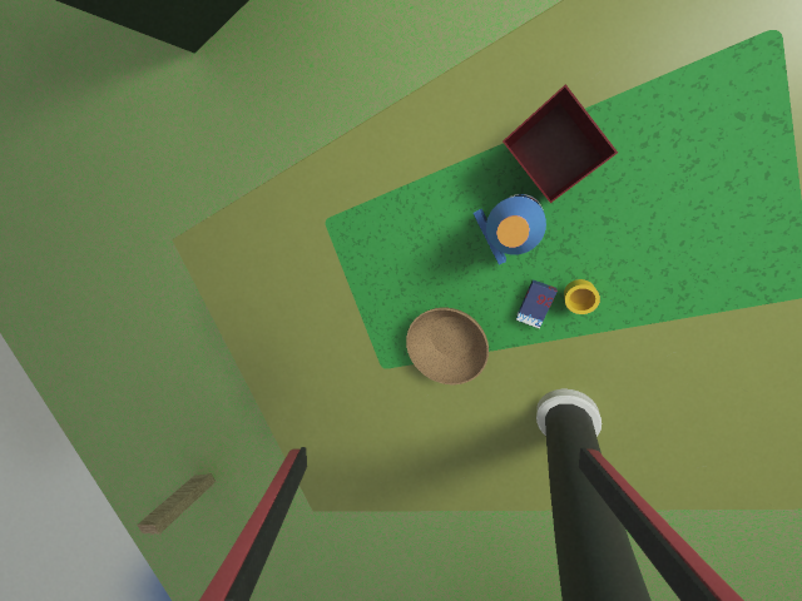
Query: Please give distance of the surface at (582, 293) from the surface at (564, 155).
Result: approximately 18.4 cm
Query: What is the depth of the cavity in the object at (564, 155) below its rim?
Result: approximately 7.9 cm
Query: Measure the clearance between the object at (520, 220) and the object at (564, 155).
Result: approximately 1.0 cm
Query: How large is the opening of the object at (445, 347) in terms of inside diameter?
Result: approximately 12.4 cm
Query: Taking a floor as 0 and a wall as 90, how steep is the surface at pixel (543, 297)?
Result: approximately 0 deg
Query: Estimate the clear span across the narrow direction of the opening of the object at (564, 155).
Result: approximately 7.3 cm
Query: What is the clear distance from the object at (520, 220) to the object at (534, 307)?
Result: approximately 5.9 cm
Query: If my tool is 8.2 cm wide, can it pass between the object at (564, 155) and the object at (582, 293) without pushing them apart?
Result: yes
